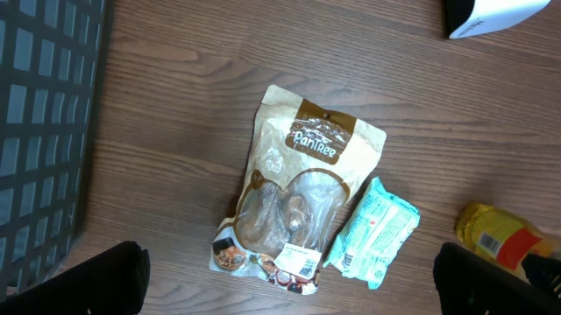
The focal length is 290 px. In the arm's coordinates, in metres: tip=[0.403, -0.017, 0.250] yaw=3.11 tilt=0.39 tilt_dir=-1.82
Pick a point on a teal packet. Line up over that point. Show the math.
Teal packet: at (380, 226)
Where the gripper would land: (263, 172)
Offset right in the image ≈ 0.140 m
Offset up in the image ≈ -0.065 m
Image right, in the arm's axes = (cos(yaw), sin(yaw)) = (cos(3.11), sin(3.11)) = (-1.000, 0.032)
Image up, in the arm's axes = (-sin(yaw), cos(yaw)) = (-0.032, -1.000)
Move = offset right × image right + offset up × image up = 0.140 × (-1.000, 0.032) + (-0.065) × (-0.032, -1.000) = (-0.138, 0.069) m
New position = tip + move = (0.403, -0.017) + (-0.138, 0.069) = (0.265, 0.052) m
Distance to move = √((-0.138)² + 0.069²) = 0.154 m
Lined up already (within 0.02 m)? 0.154 ≥ 0.02, so no
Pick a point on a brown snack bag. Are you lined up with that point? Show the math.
Brown snack bag: at (316, 147)
Where the gripper would land: (263, 172)
Offset right in the image ≈ 0.063 m
Offset up in the image ≈ 0.028 m
Image right, in the arm's axes = (cos(yaw), sin(yaw)) = (cos(3.11), sin(3.11)) = (-1.000, 0.032)
Image up, in the arm's axes = (-sin(yaw), cos(yaw)) = (-0.032, -1.000)
Move = offset right × image right + offset up × image up = 0.063 × (-1.000, 0.032) + 0.028 × (-0.032, -1.000) = (-0.064, -0.026) m
New position = tip + move = (0.403, -0.017) + (-0.064, -0.026) = (0.339, -0.043) m
Distance to move = √((-0.064)² + (-0.026)²) = 0.069 m
Lined up (within 0.02 m)? 0.069 ≥ 0.02, so no
